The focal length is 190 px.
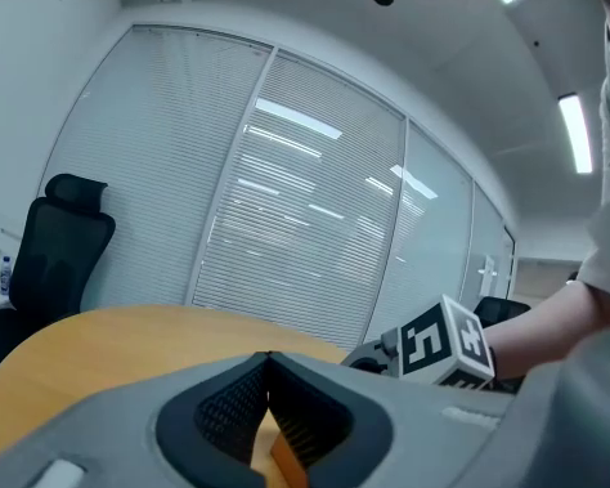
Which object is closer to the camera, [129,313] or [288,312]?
[129,313]

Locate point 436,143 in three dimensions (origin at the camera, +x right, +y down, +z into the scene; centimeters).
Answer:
(124.7, -93.2, 159.6)

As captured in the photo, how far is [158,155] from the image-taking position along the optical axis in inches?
31.37

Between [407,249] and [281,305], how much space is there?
0.993 metres

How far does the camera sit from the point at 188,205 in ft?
2.824

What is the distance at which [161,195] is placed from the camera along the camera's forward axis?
31.79 inches

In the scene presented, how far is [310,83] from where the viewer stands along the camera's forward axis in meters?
1.127

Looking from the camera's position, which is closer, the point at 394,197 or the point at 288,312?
the point at 288,312

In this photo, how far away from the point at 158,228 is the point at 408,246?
1.596 m

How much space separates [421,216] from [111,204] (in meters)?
2.033

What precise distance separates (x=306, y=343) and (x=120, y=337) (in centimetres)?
65.7

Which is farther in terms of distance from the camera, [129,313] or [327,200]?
[327,200]

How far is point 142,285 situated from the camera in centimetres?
76.2

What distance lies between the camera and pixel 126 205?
0.734m

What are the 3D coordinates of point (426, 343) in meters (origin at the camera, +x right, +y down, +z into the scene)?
(0.104, 0.080, 0.142)

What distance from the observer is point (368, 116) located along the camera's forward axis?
129.1 centimetres

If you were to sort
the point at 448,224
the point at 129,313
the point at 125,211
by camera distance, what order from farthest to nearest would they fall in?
1. the point at 448,224
2. the point at 125,211
3. the point at 129,313

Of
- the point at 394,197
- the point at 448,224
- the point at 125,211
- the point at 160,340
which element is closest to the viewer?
the point at 160,340

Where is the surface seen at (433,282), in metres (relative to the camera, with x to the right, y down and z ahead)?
(1.080, 0.305, 1.511)

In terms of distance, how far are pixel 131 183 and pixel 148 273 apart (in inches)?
19.06

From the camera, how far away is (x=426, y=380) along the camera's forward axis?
0.383 ft

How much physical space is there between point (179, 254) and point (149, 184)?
15.74 inches

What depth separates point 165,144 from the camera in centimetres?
80.8
